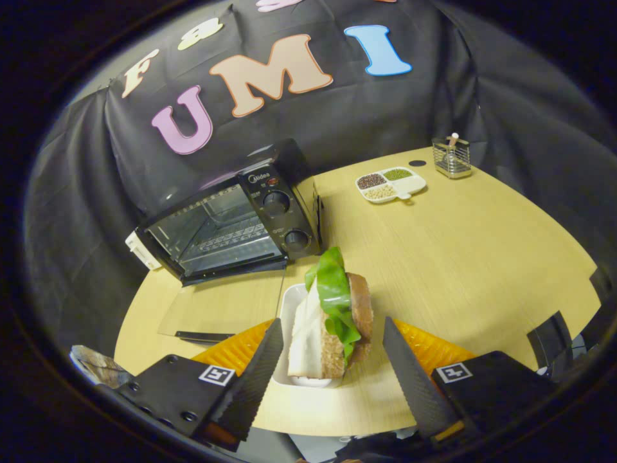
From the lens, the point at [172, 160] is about 71.3 centimeters away.
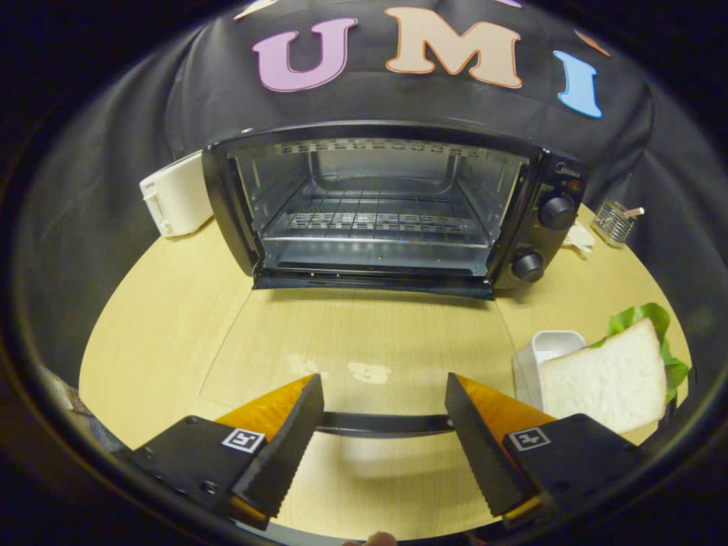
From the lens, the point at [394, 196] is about 37.8 centimeters away.
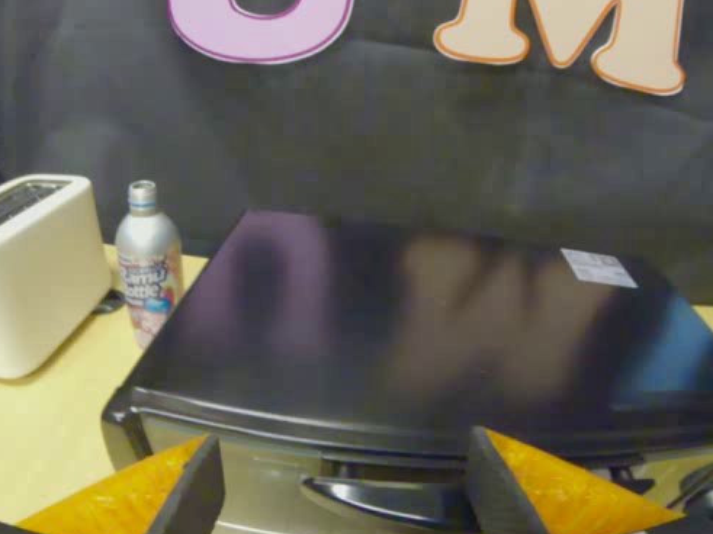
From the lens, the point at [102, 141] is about 60.1 centimeters away.
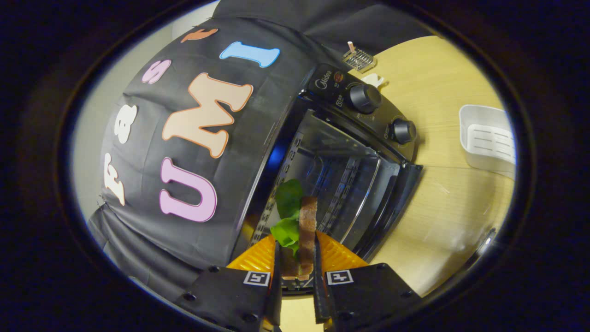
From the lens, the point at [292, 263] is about 9.8 centimeters away.
